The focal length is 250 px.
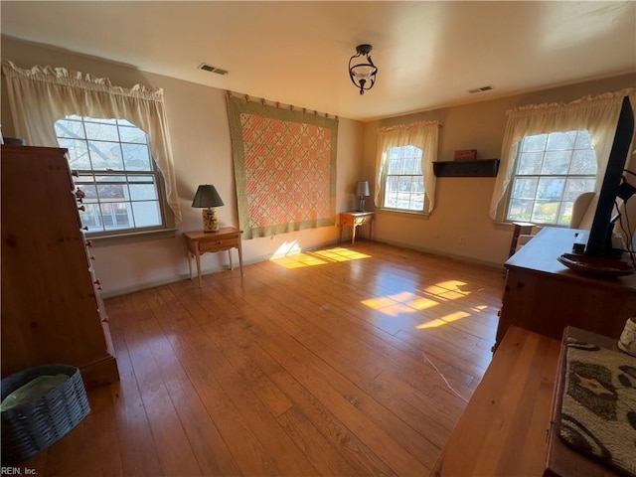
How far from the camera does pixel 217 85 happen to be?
3.02 metres

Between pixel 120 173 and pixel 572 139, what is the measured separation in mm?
5138

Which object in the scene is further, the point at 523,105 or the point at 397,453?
the point at 523,105

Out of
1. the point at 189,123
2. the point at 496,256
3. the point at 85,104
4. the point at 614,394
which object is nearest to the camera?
the point at 614,394

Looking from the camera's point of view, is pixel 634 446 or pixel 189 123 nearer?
pixel 634 446

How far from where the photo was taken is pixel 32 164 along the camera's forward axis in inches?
49.8

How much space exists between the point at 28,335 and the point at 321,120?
4.11 metres

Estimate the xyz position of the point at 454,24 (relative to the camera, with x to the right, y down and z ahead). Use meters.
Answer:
(0.98, -1.54, 1.81)

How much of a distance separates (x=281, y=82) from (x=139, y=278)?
2.80 meters

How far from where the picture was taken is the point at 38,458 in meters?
1.15

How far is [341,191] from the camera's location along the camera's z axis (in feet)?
16.1

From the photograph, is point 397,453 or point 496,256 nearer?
point 397,453

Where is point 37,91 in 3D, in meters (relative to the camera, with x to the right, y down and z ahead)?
(-2.37, -1.24, 2.12)

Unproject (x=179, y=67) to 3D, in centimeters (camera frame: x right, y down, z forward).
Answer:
(-140, -173, 253)

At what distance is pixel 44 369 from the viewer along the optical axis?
1.37 metres

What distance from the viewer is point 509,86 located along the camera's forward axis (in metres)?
3.00

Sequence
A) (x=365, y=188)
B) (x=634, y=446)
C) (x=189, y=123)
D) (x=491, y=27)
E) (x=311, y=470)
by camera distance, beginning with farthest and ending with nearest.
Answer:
(x=365, y=188) > (x=189, y=123) > (x=491, y=27) > (x=311, y=470) > (x=634, y=446)

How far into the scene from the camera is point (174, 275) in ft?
10.3

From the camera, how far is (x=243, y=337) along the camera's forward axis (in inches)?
81.4

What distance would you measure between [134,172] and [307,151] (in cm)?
240

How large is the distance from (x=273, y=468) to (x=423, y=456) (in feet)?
2.29

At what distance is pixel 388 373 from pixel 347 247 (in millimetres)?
3152

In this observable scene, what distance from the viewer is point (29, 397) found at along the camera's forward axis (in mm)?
1237
